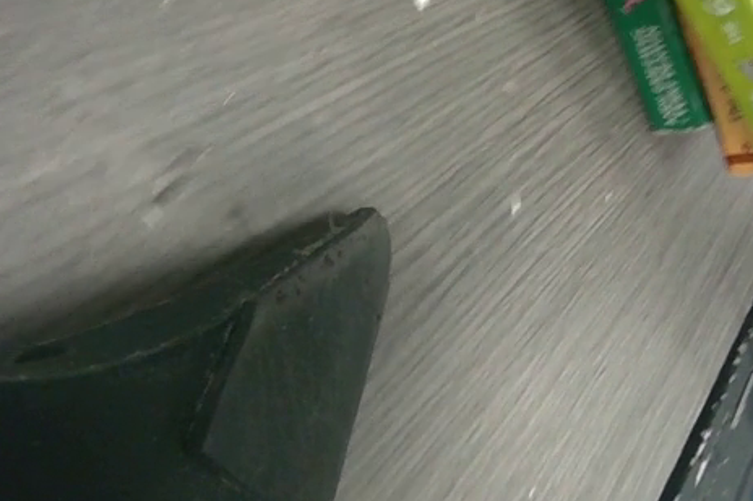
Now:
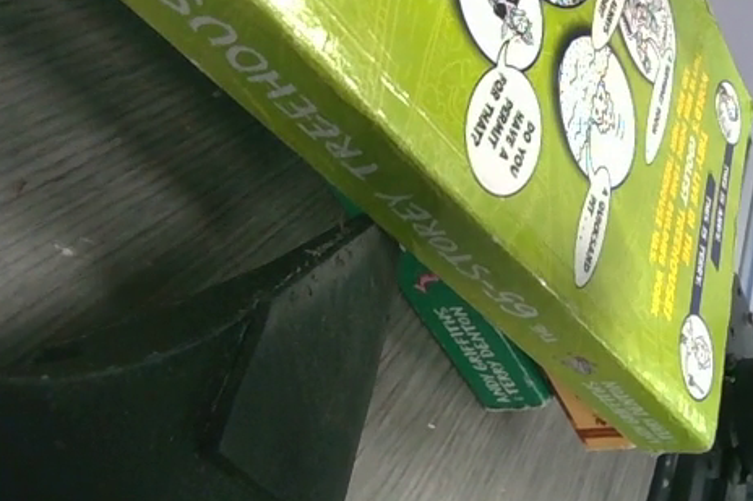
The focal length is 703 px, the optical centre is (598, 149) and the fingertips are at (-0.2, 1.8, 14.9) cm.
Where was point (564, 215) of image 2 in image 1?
out of view
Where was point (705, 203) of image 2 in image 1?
out of view
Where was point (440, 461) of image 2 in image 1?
[620, 158]
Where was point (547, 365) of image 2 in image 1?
[723, 75]
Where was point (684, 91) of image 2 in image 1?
out of view
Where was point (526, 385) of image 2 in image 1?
[693, 107]
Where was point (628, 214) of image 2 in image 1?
out of view
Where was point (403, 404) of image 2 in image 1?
[599, 103]
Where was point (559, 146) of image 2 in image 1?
out of view
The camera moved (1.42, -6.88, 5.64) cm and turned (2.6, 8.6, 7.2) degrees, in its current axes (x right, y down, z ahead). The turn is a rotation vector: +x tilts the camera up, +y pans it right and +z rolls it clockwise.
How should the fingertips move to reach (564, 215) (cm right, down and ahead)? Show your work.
Match in image 1: out of view, so can't triangulate
Depth ≈ 14.7 cm
Right of the camera = (x − centre x) × depth / focal length = (564 − 598) × 14.7 / 703 = -0.7 cm
Down from the camera = (y − centre y) × depth / focal length = (215 − 149) × 14.7 / 703 = 1.4 cm
Offset = (right, down, depth) − fingertips = (-0.7, 1.4, 14.7) − (-0.2, 1.8, 14.9) = (-0.5, -0.4, -0.2) cm
Between the fingers? yes
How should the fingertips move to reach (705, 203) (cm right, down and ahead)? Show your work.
Match in image 1: out of view, so can't triangulate
Depth ≈ 21.2 cm
Right of the camera = (x − centre x) × depth / focal length = (705 − 598) × 21.2 / 703 = 3.2 cm
Down from the camera = (y − centre y) × depth / focal length = (203 − 149) × 21.2 / 703 = 1.6 cm
Offset = (right, down, depth) − fingertips = (3.2, 1.6, 21.2) − (-0.2, 1.8, 14.9) = (3.4, -0.2, 6.3) cm
Between the fingers? no
